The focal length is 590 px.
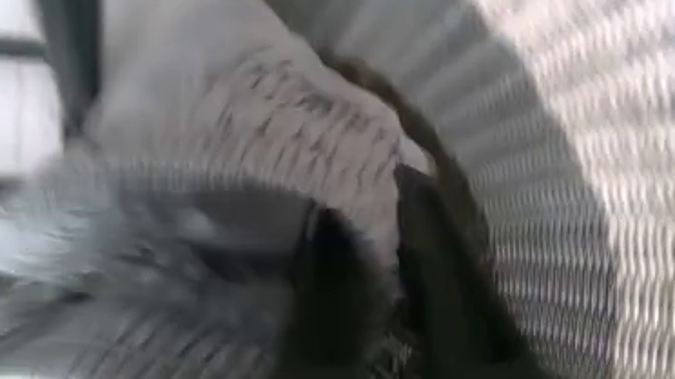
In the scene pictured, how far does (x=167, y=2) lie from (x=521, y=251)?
471mm

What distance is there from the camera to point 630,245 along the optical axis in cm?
46.1

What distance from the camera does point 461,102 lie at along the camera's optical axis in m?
0.52

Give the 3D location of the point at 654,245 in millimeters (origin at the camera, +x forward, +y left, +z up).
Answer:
(441, -237, -42)

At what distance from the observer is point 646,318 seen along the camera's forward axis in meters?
0.46

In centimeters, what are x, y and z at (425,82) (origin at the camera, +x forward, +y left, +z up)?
(52.3, -7.7, 9.5)

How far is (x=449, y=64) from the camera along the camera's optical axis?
0.49 meters

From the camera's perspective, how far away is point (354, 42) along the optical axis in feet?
1.68

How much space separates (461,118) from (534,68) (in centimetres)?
10.5

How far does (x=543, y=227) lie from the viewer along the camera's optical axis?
20.99 inches

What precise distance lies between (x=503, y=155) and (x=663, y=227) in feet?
0.48

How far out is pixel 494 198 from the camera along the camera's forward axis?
57.8cm

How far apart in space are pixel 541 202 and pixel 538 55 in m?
0.15

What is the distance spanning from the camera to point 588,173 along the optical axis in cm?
46.5

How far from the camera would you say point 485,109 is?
50.3 centimetres

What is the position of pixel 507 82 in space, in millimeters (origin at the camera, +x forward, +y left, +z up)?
(466, -133, 84)
